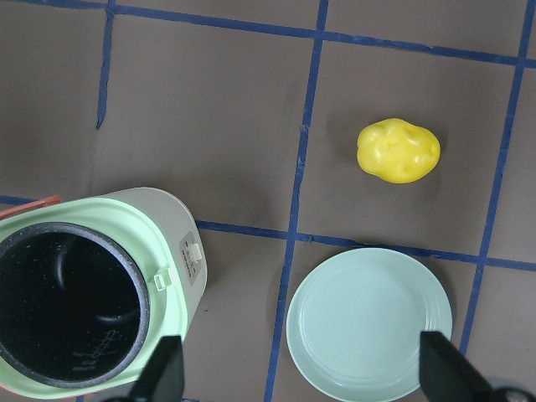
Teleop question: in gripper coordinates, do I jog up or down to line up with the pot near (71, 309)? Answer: Move down.
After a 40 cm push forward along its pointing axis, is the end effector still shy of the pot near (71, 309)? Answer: Nope.
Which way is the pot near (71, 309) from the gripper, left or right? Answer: Confirmed: left.
